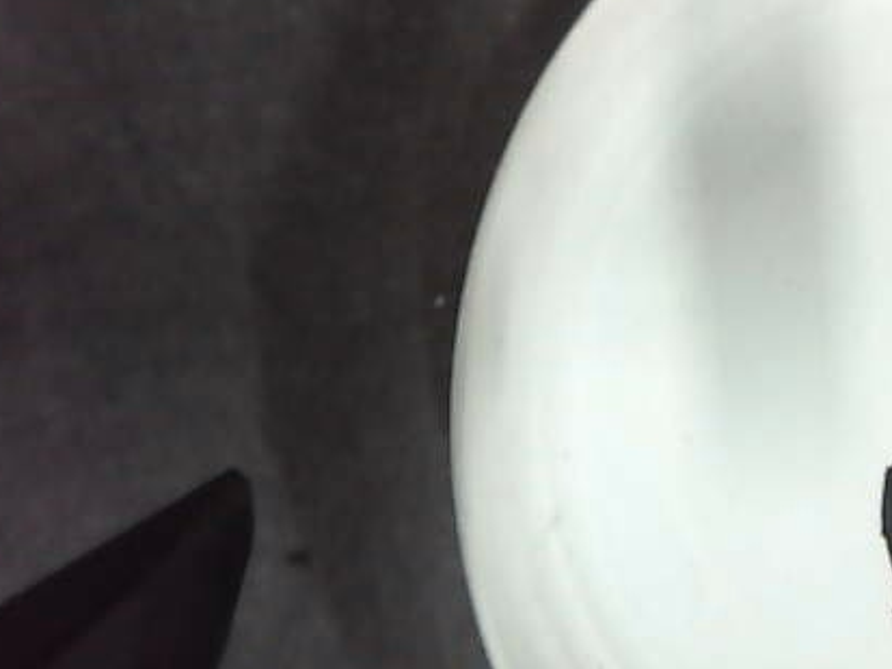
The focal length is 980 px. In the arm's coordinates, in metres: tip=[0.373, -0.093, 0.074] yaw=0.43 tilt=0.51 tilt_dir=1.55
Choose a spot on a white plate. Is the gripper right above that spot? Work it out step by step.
White plate: at (873, 175)
Spot straight below the gripper: (527, 463)
Offset right in the image ≈ 0.069 m
Offset up in the image ≈ 0.051 m
Image right, in the arm's axes = (cos(yaw), sin(yaw)) = (cos(0.43), sin(0.43)) = (0.909, 0.417)
Image up, in the arm's axes = (-sin(yaw), cos(yaw)) = (-0.417, 0.909)
Move = offset right × image right + offset up × image up = 0.069 × (0.909, 0.417) + 0.051 × (-0.417, 0.909) = (0.041, 0.075) m
Goal = tip + move = (0.373, -0.093) + (0.041, 0.075) = (0.414, -0.018) m
Distance to move = √(0.041² + 0.075²) = 0.085 m
Lined up (within 0.02 m)? 0.085 ≥ 0.02, so no
